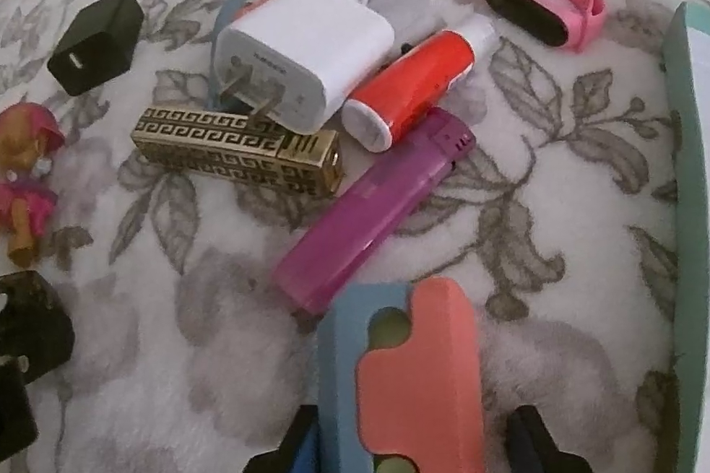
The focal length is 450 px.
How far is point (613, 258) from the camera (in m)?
0.136
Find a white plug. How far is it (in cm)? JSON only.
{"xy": [302, 55], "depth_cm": 10.6}
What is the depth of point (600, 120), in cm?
15.2
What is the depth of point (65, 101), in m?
0.167
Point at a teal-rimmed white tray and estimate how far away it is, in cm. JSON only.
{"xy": [690, 251], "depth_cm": 11.9}
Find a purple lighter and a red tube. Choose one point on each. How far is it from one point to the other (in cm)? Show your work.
Purple lighter: at (375, 208), depth ≈ 13.3 cm
Red tube: at (420, 85), depth ≈ 13.2 cm
Difference across the image ≈ 4.4 cm
Depth difference = 13.3 - 13.2 = 0.1 cm
Total distance = sqrt(difference across the image^2 + depth difference^2) = sqrt(4.4^2 + 0.1^2) = 4.4 cm
